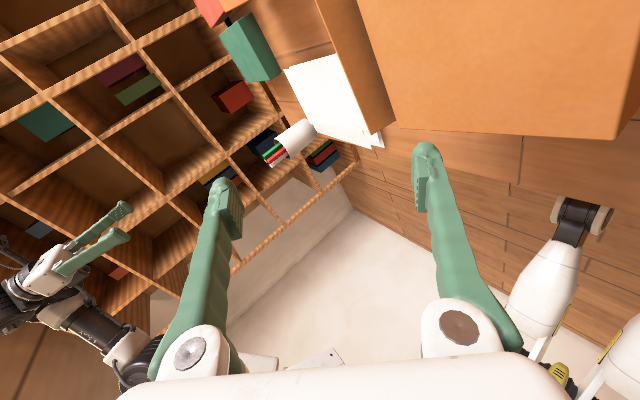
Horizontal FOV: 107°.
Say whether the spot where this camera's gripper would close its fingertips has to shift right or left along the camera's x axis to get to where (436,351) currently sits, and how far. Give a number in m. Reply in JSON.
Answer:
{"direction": "right", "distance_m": 0.027}

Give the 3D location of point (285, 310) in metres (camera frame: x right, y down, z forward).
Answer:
(-0.405, 1.297, 2.820)

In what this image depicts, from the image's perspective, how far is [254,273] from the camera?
2.94 meters

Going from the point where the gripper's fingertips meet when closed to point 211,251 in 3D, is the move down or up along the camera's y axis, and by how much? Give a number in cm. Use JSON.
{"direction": "down", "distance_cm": 3.9}

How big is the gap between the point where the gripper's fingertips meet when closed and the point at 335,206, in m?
3.14

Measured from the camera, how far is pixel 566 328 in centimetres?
172.4

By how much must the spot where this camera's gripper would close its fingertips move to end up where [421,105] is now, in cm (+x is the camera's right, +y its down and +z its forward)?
(10.4, -8.4, 7.4)

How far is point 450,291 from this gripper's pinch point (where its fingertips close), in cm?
11.6

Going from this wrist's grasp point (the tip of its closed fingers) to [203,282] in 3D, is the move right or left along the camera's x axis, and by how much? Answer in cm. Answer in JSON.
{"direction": "left", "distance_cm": 4.9}

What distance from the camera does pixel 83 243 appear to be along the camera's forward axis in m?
0.51

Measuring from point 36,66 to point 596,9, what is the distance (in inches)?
84.01

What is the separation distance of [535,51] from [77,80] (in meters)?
1.71

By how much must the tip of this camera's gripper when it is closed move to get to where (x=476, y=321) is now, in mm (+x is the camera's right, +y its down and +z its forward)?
(40, 47, -113)

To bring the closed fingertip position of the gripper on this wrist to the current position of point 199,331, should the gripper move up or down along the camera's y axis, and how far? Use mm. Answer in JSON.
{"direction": "down", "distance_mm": 57}

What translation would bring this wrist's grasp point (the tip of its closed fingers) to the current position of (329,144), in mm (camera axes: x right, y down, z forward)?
(93, -538, 2217)

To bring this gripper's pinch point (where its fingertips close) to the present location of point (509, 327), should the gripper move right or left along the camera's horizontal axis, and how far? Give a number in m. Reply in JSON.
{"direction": "right", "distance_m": 0.048}

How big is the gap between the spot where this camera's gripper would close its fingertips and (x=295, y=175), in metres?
2.38

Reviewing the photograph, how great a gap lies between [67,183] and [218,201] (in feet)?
7.48

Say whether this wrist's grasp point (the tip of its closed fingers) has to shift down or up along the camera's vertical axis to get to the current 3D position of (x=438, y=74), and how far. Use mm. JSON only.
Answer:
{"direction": "up", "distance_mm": 97}

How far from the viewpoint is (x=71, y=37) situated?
4.251 feet
